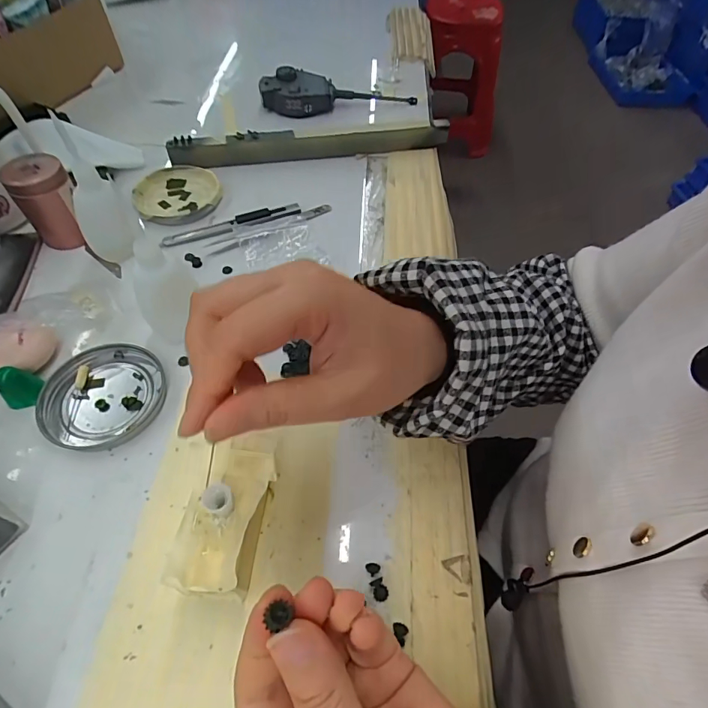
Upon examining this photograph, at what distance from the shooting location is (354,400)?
0.185m

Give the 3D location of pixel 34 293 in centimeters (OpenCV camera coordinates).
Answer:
(-25.1, -4.7, 34.4)

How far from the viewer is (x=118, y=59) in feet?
1.874

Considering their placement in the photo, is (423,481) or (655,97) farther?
(655,97)

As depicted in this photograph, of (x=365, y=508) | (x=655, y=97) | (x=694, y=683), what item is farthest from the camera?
(x=655, y=97)

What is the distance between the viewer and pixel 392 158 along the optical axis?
474 mm

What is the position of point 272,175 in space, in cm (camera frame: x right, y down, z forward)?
(-9.0, -19.8, 47.8)

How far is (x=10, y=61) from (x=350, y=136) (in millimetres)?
374

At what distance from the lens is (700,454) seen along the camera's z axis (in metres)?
0.173

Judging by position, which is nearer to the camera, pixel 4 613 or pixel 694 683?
pixel 694 683

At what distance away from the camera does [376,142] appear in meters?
0.468

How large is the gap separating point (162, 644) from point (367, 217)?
362 millimetres

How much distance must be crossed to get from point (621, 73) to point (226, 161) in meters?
2.588

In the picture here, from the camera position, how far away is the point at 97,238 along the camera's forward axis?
35.8 cm

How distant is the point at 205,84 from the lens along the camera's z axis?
0.690 metres

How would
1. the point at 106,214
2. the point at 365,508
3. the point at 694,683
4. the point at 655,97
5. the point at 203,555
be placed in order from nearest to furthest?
the point at 694,683, the point at 203,555, the point at 365,508, the point at 106,214, the point at 655,97

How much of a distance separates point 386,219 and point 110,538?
1.083 ft

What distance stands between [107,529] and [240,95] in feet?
1.642

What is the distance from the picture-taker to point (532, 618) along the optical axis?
286mm

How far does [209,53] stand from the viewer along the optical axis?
2.163 ft

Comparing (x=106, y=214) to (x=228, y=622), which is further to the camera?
(x=106, y=214)

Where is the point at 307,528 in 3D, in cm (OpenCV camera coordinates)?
(-2.7, 10.3, 25.5)

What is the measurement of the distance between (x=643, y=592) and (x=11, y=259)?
19.21 inches
